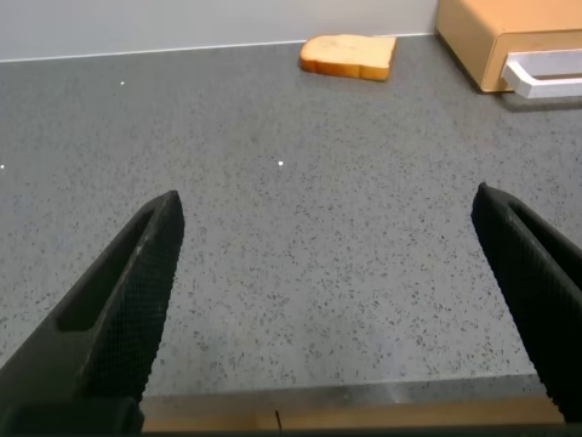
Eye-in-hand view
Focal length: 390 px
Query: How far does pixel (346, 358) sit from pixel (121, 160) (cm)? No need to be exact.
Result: About 33 centimetres
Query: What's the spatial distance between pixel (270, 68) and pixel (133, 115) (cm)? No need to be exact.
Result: About 21 centimetres
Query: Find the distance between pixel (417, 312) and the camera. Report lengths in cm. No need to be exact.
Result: About 29 centimetres
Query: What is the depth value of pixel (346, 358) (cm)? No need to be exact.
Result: About 27 centimetres
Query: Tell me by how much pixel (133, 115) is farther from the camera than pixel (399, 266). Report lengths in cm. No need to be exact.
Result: About 19 centimetres
